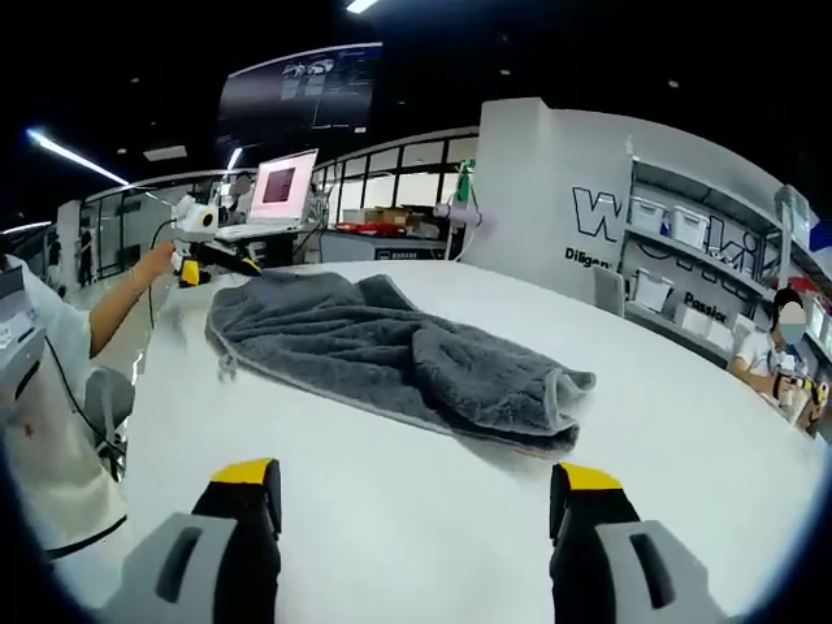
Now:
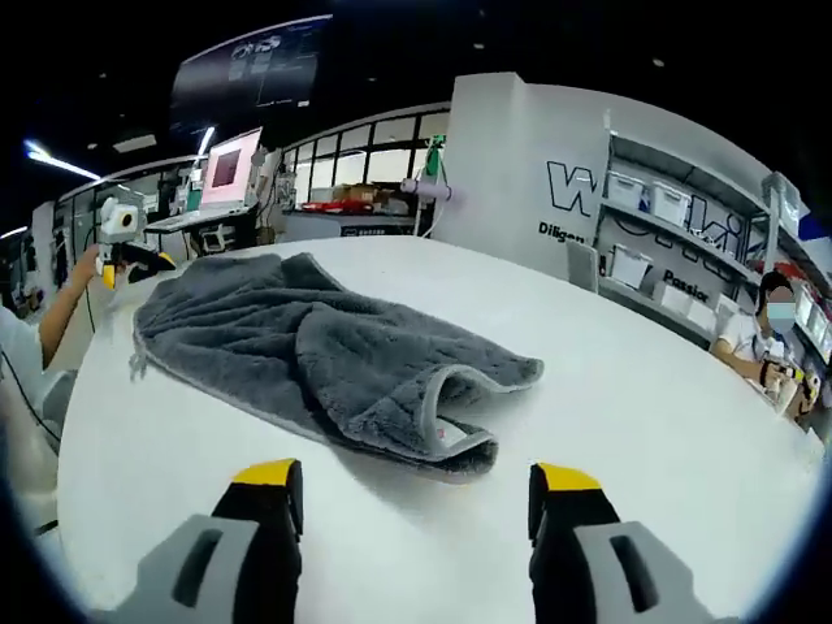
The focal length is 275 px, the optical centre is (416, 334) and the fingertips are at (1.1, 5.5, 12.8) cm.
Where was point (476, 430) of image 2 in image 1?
[567, 417]
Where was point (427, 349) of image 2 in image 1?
[508, 363]
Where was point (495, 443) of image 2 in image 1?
[577, 428]
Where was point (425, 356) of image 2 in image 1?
[508, 369]
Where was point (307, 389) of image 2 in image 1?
[428, 391]
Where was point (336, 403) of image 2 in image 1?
[467, 399]
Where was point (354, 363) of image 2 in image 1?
[460, 372]
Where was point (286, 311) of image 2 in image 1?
[381, 326]
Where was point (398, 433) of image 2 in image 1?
[530, 416]
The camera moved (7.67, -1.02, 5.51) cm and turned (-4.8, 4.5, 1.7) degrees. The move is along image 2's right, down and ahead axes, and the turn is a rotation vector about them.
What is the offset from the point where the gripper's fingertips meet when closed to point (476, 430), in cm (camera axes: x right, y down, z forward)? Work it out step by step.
In image 1: (567, 417)
Lens distortion: too large to triangulate
Depth by eye: about 17.1 cm
Right of the camera: about 4.0 cm
Down from the camera: about 6.3 cm
Offset = (right, down, depth) - fingertips = (4.0, 6.3, 17.1) - (1.1, 5.5, 12.8) = (2.9, 0.8, 4.3) cm
Between the fingers? no
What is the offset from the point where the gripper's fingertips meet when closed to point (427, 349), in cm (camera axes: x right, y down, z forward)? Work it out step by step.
In image 1: (508, 363)
Lens distortion: too large to triangulate
Depth by eye: about 27.0 cm
Right of the camera = (x - centre x) * depth / focal length = (427 - 416) * 27.0 / 275 = 1.1 cm
Down from the camera = (y - centre y) * depth / focal length = (349 - 334) * 27.0 / 275 = 1.5 cm
Offset = (right, down, depth) - fingertips = (1.1, 1.5, 27.0) - (1.1, 5.5, 12.8) = (0.0, -4.0, 14.2) cm
Between the fingers? no
